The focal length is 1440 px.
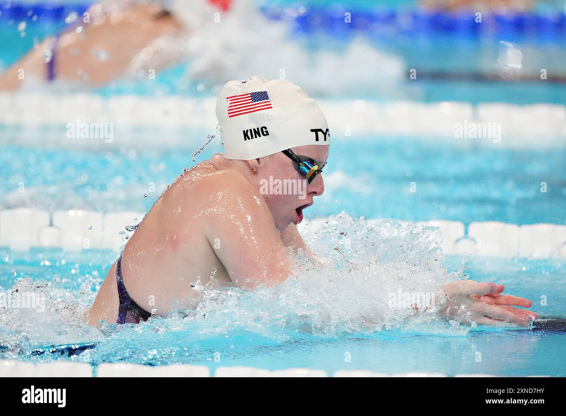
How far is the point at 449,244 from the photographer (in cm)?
794

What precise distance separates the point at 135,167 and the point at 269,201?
6113 millimetres

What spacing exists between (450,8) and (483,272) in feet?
46.1

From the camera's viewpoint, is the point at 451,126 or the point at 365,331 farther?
the point at 451,126

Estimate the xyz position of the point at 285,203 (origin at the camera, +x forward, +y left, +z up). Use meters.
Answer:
(4.64, -0.01, 0.01)

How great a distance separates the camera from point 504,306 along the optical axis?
4723 mm

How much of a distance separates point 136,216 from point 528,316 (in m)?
4.03

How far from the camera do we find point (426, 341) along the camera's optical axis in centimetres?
470

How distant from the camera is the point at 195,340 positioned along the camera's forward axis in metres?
4.60

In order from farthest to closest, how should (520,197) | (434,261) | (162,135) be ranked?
(162,135), (520,197), (434,261)

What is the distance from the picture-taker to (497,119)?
13.1m

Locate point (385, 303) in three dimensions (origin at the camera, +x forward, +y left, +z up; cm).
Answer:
(457, -33, -30)

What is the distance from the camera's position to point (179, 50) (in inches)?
598

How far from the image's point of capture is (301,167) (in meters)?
4.63

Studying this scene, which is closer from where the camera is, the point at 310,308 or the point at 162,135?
the point at 310,308

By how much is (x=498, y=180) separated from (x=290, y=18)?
883 cm

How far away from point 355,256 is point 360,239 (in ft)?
1.80

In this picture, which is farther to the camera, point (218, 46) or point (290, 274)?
point (218, 46)

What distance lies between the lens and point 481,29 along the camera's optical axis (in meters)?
19.8

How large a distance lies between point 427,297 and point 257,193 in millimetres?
627

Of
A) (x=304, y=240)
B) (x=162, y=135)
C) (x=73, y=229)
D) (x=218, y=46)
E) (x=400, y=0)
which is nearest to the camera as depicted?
(x=304, y=240)

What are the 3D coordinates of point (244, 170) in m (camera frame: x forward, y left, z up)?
(4.66, 0.12, 0.12)

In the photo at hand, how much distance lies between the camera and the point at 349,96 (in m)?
14.4
